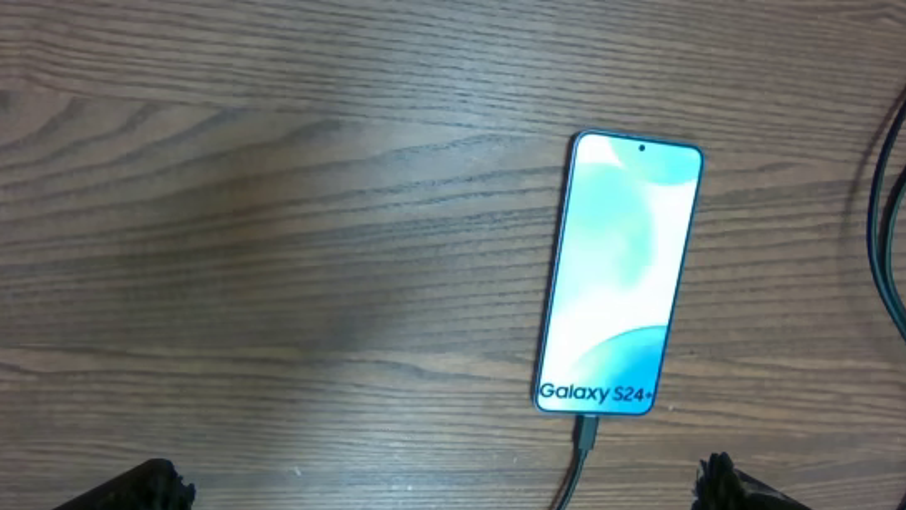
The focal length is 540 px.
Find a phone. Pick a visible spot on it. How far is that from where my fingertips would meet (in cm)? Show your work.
Where the fingertips would meet: at (442, 491), depth: about 9.5 cm
Phone: at (632, 188), depth: about 29.0 cm
Forward = object depth - fingertip depth = 29.0 - 9.5 = 19.5 cm
Right of the fingertips: about 10.0 cm
Down from the fingertips: about -9.4 cm
Straight-line distance = sqrt(forward^2 + right^2 + down^2) = sqrt(19.5^2 + 10.0^2 + (-9.4)^2) = 23.8 cm
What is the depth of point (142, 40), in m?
0.25
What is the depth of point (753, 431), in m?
0.35
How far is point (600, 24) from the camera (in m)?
0.28
